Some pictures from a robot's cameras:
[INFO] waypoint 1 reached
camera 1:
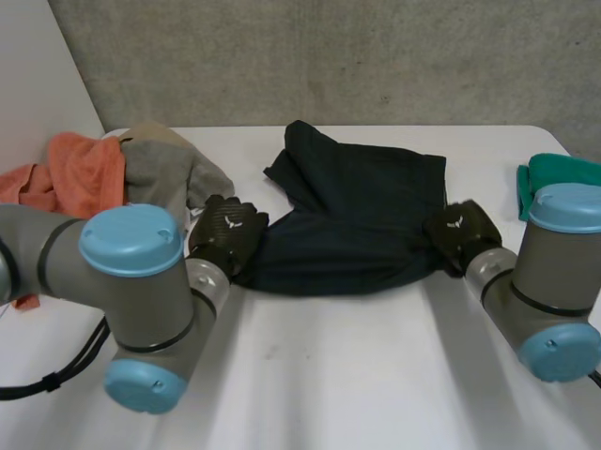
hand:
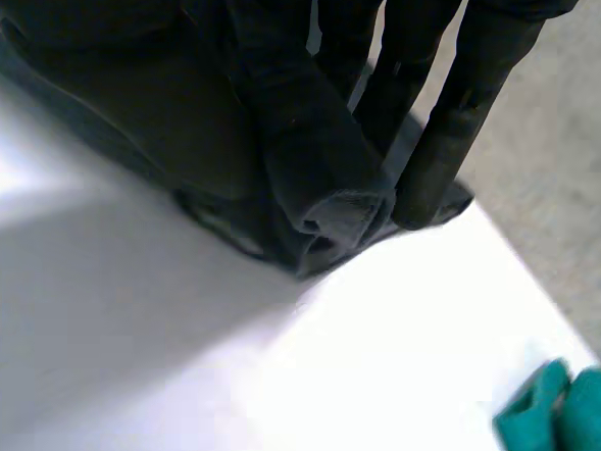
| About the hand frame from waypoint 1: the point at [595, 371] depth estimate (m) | 0.367 |
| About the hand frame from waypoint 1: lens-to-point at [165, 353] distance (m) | 0.142 |
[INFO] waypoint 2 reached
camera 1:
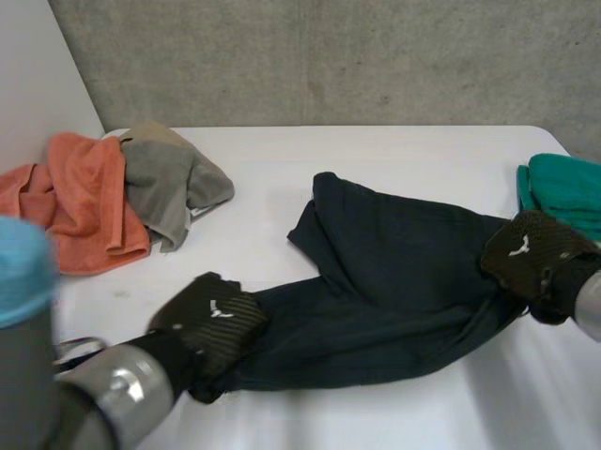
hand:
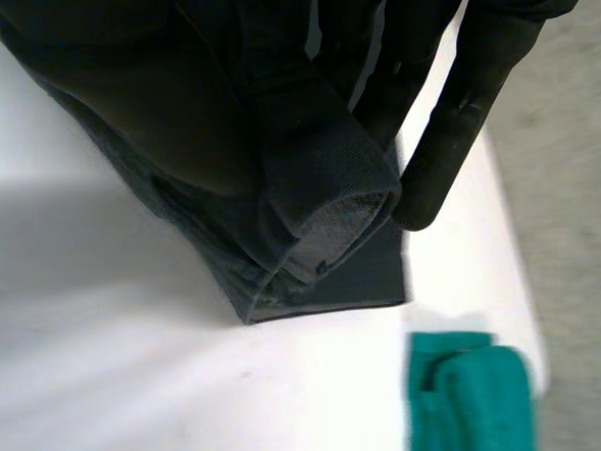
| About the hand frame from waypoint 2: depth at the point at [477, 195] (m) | 0.628 |
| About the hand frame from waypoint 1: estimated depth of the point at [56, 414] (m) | 0.111 |
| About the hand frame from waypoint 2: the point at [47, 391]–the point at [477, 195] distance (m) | 0.600 |
